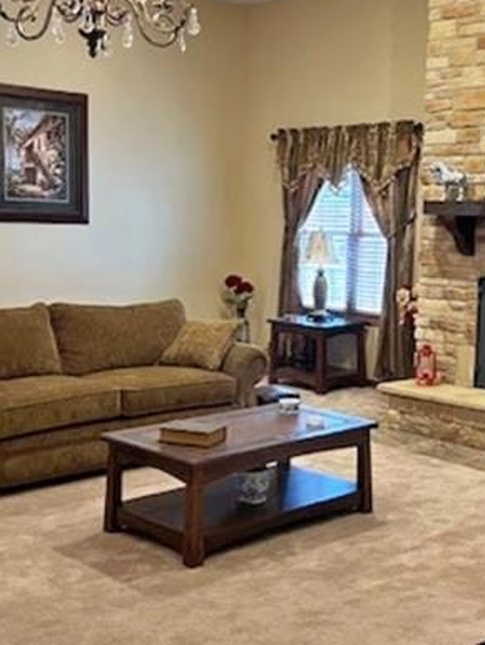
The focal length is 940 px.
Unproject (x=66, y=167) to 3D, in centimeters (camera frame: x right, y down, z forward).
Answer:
(-131, -116, 720)

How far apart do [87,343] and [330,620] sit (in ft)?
9.46

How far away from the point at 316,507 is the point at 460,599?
0.96 m

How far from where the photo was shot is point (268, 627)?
3171 mm

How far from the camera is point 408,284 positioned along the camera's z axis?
6961 mm

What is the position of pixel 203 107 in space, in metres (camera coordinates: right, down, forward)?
(-0.32, -1.82, 8.03)

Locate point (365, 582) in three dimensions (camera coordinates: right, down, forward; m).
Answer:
(0.47, 1.00, 3.56)

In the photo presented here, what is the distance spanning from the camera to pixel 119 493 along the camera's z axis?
415cm

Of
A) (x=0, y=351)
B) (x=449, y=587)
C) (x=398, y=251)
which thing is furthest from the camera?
(x=398, y=251)

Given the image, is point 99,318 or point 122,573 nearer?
point 122,573

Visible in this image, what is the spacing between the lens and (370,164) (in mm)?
7169

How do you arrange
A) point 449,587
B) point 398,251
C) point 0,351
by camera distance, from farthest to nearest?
point 398,251, point 0,351, point 449,587

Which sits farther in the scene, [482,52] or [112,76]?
[112,76]

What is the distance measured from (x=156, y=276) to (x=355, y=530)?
4.16 metres

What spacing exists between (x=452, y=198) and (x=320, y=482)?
7.64ft

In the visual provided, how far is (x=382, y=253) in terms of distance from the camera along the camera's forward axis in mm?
7314

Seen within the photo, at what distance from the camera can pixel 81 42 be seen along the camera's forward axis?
7.22 meters

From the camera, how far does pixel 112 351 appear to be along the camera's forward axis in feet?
18.8

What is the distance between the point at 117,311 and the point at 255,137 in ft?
9.62

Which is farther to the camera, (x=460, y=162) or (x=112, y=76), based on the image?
(x=112, y=76)

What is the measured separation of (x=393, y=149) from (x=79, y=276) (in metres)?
2.60

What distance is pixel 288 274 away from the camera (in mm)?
7966

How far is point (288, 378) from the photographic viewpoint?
24.7ft
